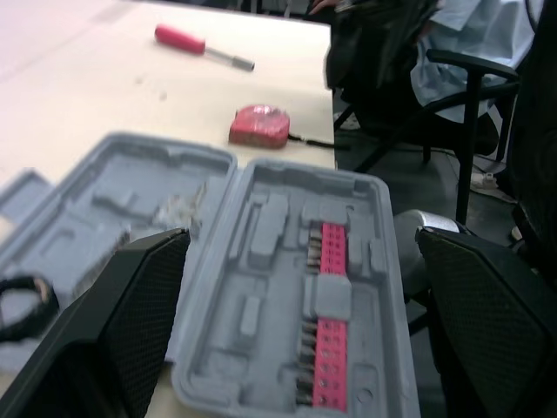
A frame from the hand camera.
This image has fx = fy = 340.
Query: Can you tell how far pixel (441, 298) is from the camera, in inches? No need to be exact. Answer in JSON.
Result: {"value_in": 3}
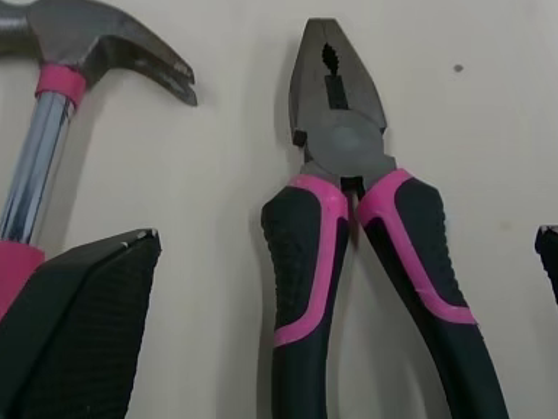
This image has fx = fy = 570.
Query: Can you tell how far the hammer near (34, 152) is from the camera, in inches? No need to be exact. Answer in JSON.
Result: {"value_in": 6}
